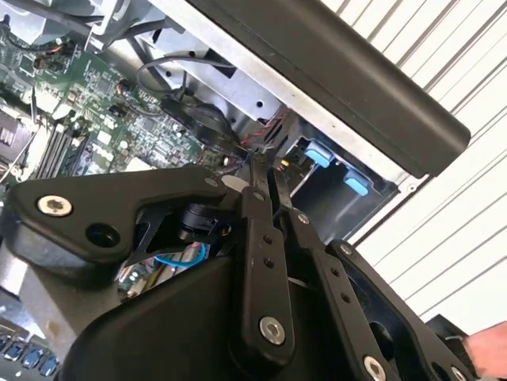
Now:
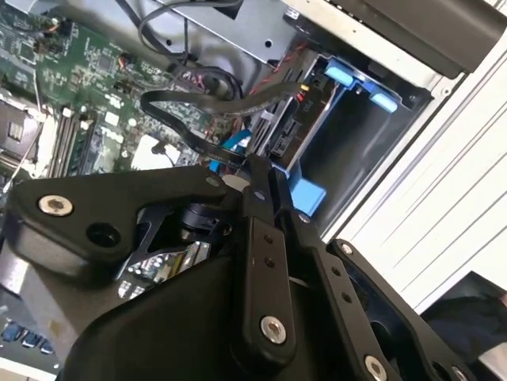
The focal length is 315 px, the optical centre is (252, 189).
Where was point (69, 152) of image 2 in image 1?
[58, 164]
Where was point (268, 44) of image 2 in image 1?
[259, 104]
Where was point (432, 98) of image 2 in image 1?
[399, 192]
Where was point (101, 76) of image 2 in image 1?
[98, 97]
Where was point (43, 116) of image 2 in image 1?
[35, 126]
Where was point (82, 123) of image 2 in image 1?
[74, 140]
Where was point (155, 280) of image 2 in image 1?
[129, 293]
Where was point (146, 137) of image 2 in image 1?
[136, 160]
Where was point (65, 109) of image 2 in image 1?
[58, 125]
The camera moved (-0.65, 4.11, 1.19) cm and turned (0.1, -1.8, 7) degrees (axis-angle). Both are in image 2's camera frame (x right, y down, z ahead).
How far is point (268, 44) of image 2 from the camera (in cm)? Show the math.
Match in image 1: (259, 104)
Lens distortion: small
Without the rotation = (259, 104) rotated by (-0.1, 1.8, -7) degrees = (258, 104)
Shift in y = 104 − 44 = 60 px
Pixels from centre = 104 − 189 = -85 px
Depth = (focal length × move down − pixels from centre × move ahead) ÷ shift = (315 × 4.11 − (-85) × 1.19) ÷ 60 = (1294.65 − (-101.15)) ÷ 60 = 1395.8 ÷ 60 = 23.3 cm
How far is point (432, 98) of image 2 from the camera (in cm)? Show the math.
Match in image 1: (399, 192)
Lens distortion: small
Without the rotation = (399, 192) rotated by (-0.1, 1.8, -7) degrees = (410, 174)
Shift in y = 174 − 98 = 76 px
Pixels from centre = 174 − 189 = -15 px
Depth = (focal length × move down − pixels from centre × move ahead) ÷ shift = (315 × 4.11 − (-15) × 1.19) ÷ 76 = (1294.65 − (-17.85)) ÷ 76 = 1312.5 ÷ 76 = 17.3 cm
